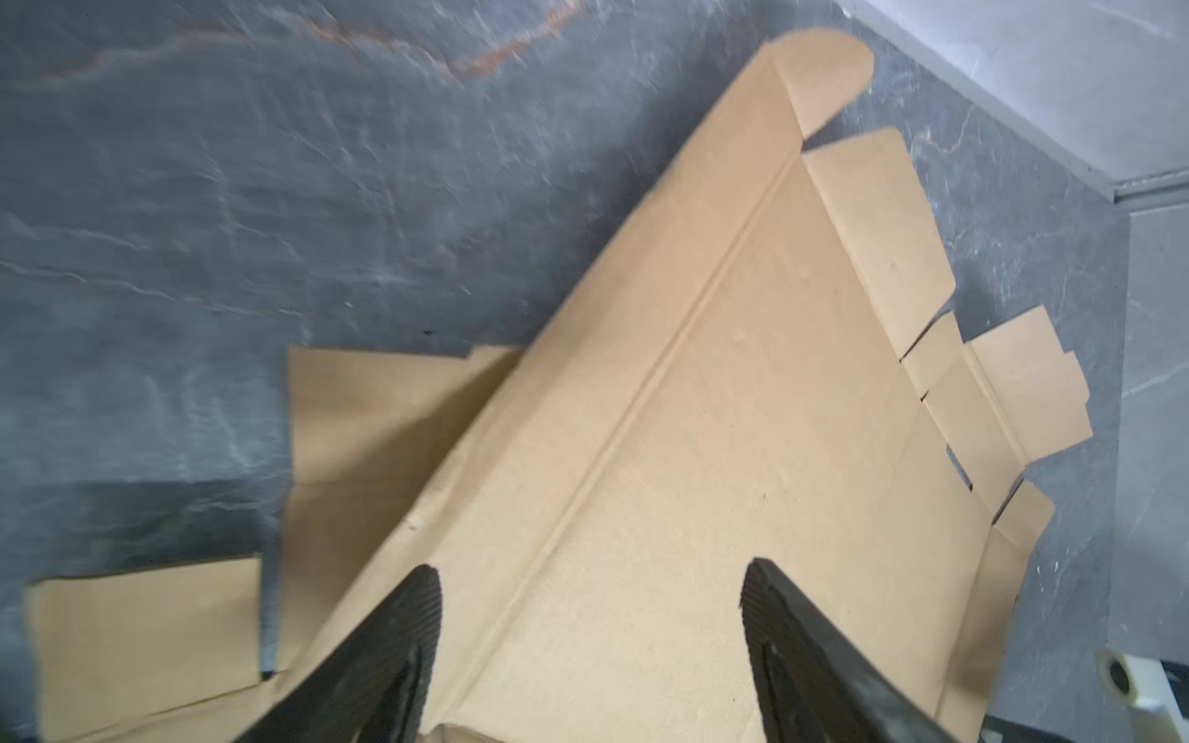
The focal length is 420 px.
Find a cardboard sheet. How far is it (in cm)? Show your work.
Pixel: (146, 643)
Edge pixels: (141, 572), (157, 712)
Apparent size = √((157 - 141)² + (712 - 572)²) = 141 px
Physical size ≈ 3.9 cm
Distance from the camera = focal length × physical size / apparent size = 420 × 3.9 / 141 = 11.6 cm
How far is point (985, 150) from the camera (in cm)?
34.0
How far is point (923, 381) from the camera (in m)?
0.291
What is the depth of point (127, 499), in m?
0.117
